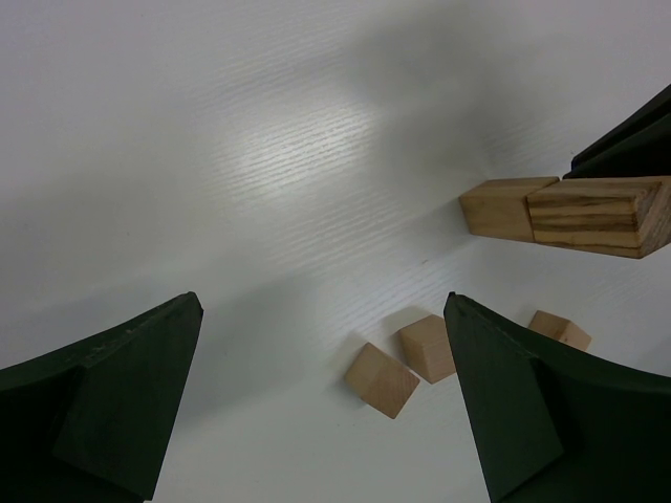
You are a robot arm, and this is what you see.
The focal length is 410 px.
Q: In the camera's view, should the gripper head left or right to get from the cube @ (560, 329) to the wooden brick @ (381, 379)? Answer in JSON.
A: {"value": "left"}
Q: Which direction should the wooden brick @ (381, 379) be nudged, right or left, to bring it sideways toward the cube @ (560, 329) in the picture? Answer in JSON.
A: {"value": "right"}
